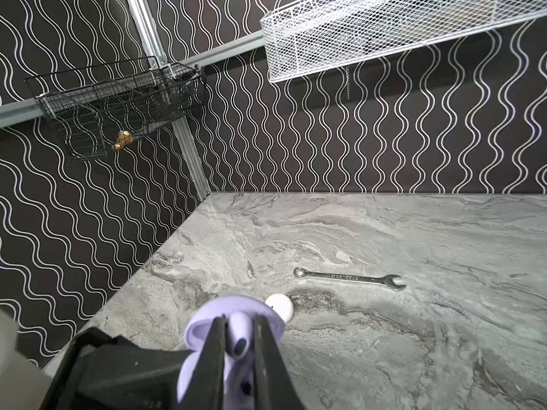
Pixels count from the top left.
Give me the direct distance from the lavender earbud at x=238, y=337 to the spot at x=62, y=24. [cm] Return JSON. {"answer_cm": 68}
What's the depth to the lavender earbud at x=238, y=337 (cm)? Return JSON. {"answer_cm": 9}
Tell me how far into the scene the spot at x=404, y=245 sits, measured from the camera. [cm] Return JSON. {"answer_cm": 48}
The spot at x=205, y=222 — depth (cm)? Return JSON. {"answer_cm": 67}
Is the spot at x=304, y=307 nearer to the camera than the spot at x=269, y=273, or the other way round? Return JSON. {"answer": "spot at x=304, y=307"}
